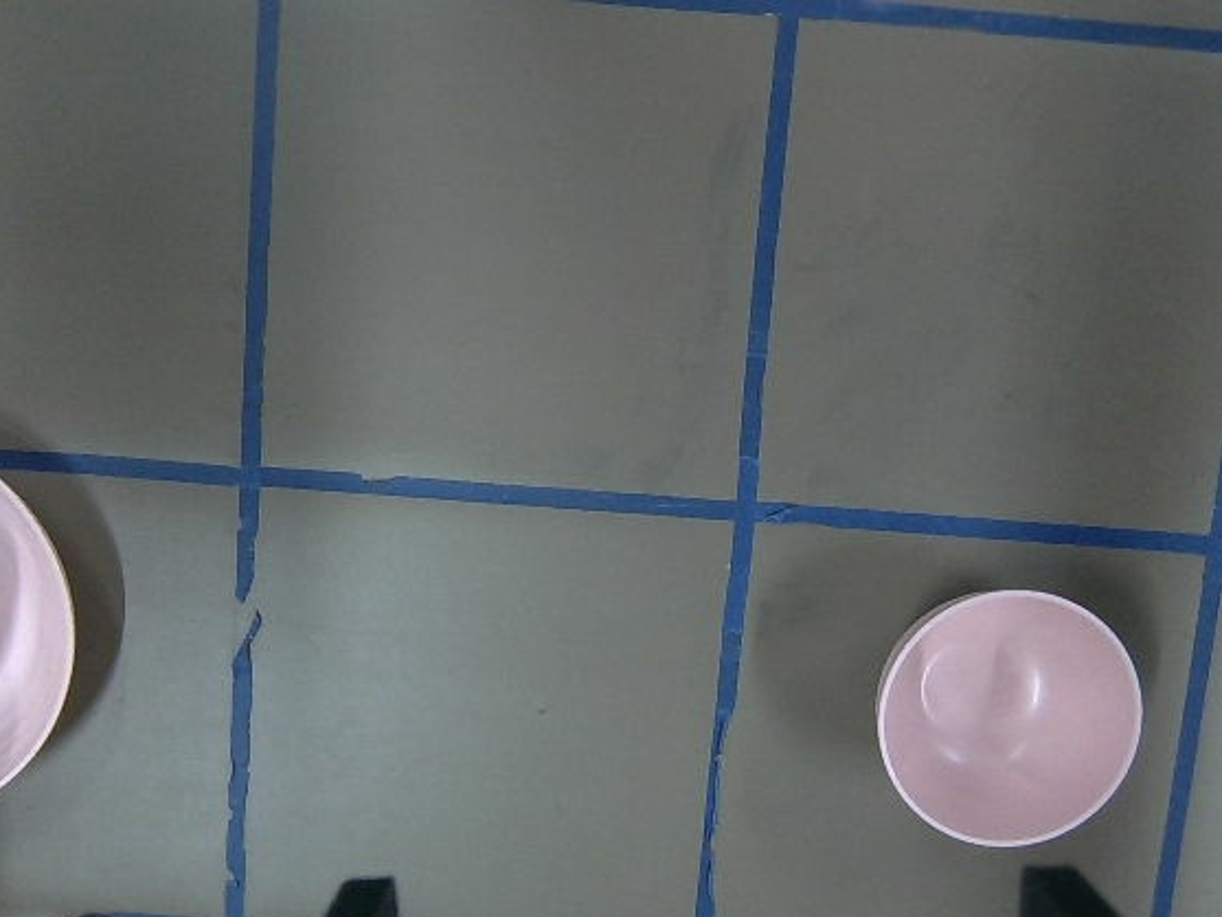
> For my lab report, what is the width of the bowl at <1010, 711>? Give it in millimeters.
121 millimeters
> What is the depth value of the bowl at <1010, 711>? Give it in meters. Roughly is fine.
0.51 meters
